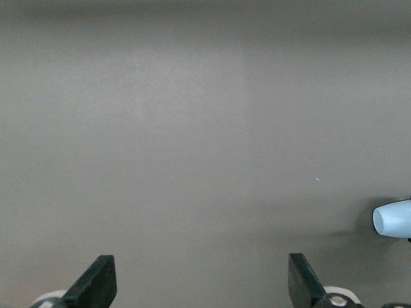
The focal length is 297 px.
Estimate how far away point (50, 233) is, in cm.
60.7
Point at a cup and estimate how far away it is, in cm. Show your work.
Location: (399, 219)
Opposite edges: (401, 237), (403, 200)
Apparent span = √((403 − 401)² + (237 − 200)²) = 37 px
True span ≈ 7.0 cm
Distance = focal length × true span ÷ apparent span = 297 × 7.0 ÷ 37 = 56.2 cm
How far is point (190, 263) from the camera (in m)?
0.62
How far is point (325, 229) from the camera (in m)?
0.61
